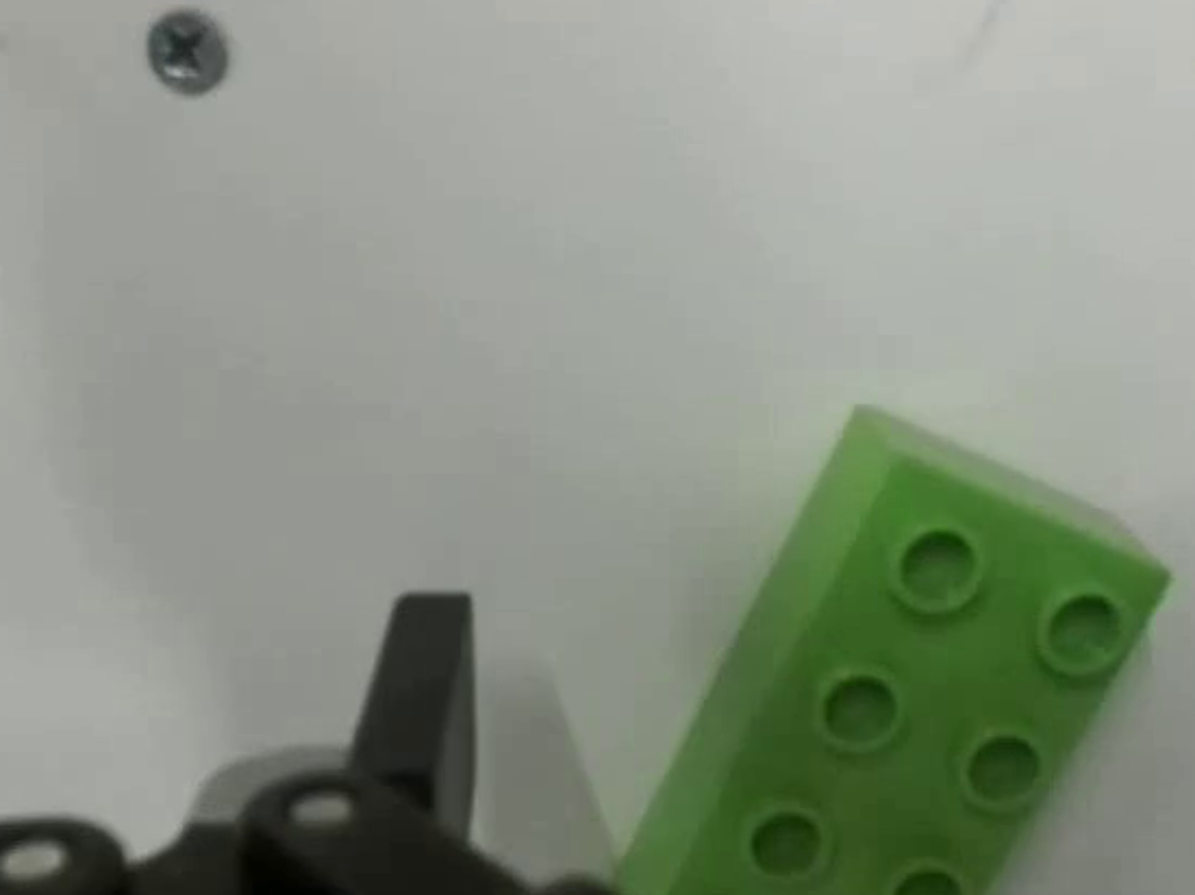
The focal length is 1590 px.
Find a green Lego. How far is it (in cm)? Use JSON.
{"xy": [961, 589], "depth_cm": 15.6}
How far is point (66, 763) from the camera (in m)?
0.181
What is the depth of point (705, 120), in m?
0.159
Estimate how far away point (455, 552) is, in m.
0.174
